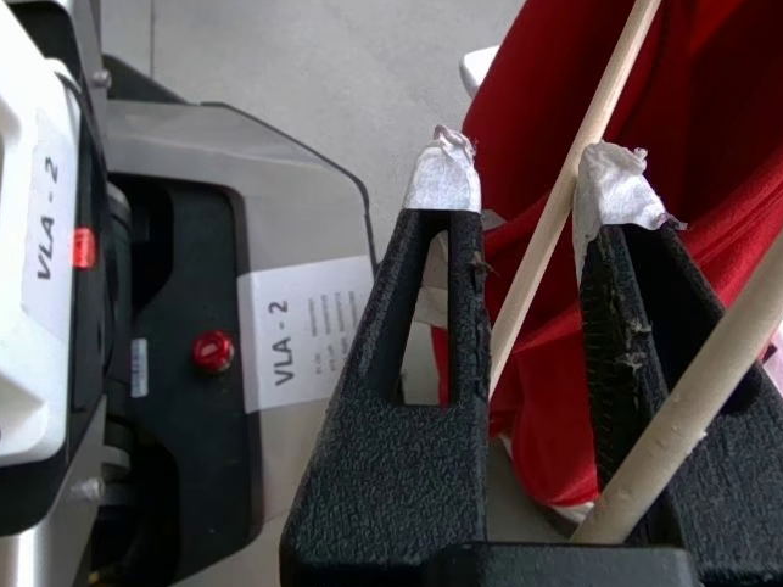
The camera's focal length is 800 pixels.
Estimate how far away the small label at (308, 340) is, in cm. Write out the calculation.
True size ≈ 10.0 cm
Endpoints: (303, 264), (313, 400)
Apparent size = sqrt((313 - 303)^2 + (400 - 264)^2) = 136 px
Depth = focal length * true size / apparent size = 800 * 10.0 / 136 = 58.8 cm
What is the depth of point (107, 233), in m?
0.411
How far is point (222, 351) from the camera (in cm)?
55.9
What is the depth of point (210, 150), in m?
0.642
